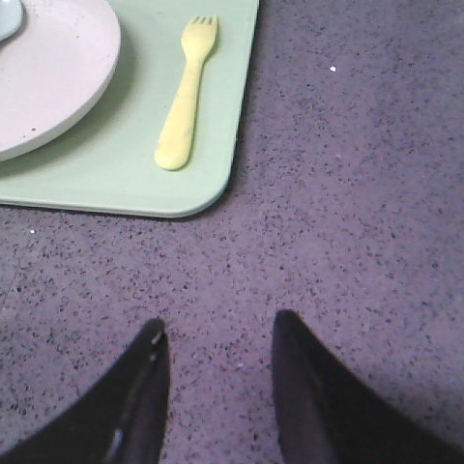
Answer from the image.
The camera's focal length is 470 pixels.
Between the spoon at (2, 21) and the plate at (49, 74), which lies closer to the gripper fingers? The plate
To line the hand up with the fork at (172, 154), how far left or right, and how far up or down (cm)? 3.4 cm to the left, 0.3 cm up
Test item: indicate whether the tray at (99, 168) is located left or right of the gripper. Left
Checking: how far is the tray at (99, 168) from my camera right now (cm)? Approx. 31.6 cm
How far should the end effector advance along its axis to be level with the fork at (172, 154) (cm)? Approx. 20.8 cm
